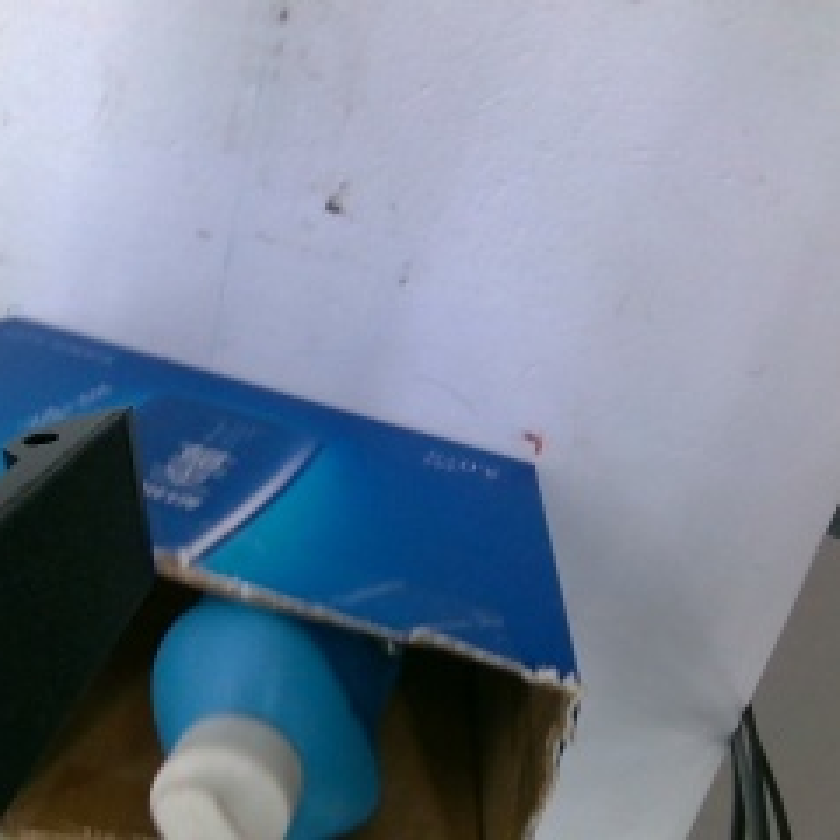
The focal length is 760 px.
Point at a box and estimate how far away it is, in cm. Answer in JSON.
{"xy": [337, 516], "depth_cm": 24.2}
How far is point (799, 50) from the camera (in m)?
0.30
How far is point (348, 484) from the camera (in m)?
0.27
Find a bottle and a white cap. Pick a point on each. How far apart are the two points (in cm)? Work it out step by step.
Bottle: pixel (274, 684), depth ≈ 19.3 cm
White cap: pixel (229, 782), depth ≈ 17.5 cm
Difference across the image ≈ 1.8 cm
Depth difference = 19.3 - 17.5 = 1.8 cm
Distance = √(difference across the image² + depth difference²) = √(1.8² + 1.8²) = 2.5 cm
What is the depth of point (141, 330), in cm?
33.6
